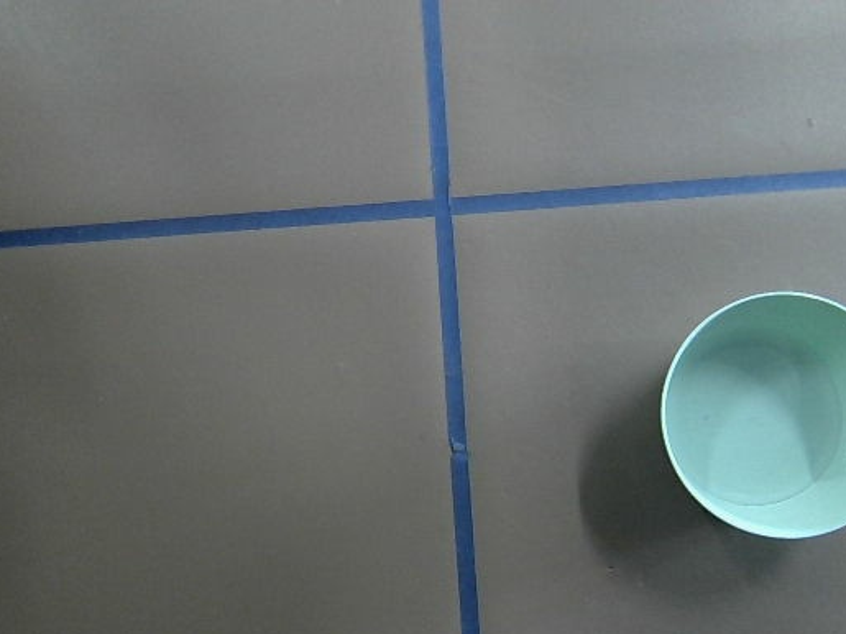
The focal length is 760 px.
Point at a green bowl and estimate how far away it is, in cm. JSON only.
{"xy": [787, 418], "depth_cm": 41.3}
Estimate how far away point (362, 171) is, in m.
0.43
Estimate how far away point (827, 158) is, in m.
0.42
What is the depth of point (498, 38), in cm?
43.1
